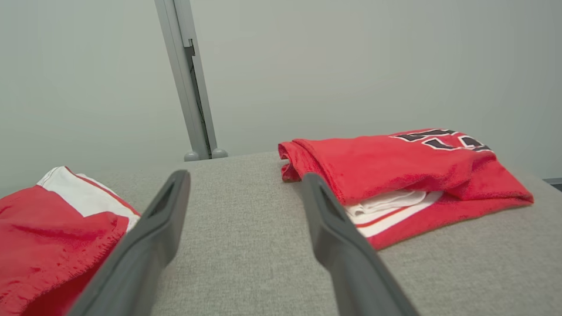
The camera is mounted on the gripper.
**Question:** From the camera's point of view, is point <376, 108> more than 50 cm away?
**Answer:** yes

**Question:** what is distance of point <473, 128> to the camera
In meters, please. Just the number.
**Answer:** 0.737

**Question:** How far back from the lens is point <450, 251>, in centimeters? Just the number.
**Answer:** 23.3

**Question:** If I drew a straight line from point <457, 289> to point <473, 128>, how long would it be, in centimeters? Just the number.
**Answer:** 65.3

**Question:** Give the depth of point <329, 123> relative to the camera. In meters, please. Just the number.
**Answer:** 0.698

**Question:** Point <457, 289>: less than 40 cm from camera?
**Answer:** yes

